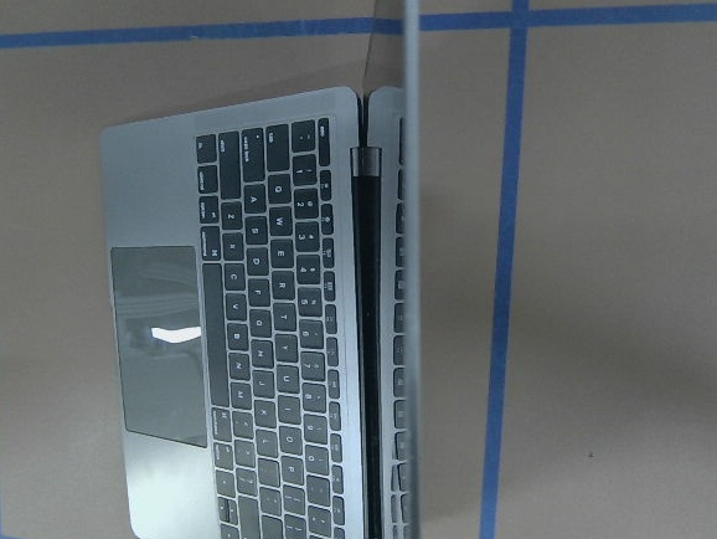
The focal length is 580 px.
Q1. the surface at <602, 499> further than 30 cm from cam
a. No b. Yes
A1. b

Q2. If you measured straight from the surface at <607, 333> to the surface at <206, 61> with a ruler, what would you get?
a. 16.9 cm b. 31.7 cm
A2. b

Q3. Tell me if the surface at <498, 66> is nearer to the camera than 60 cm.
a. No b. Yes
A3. b

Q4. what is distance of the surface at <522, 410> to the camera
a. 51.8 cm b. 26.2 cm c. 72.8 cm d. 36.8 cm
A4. d

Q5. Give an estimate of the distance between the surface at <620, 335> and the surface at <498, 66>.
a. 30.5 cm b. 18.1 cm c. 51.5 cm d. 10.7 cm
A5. b

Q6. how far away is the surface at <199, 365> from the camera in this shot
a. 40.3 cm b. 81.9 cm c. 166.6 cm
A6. a

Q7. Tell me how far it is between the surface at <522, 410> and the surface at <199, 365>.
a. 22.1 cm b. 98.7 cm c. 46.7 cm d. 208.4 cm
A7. a

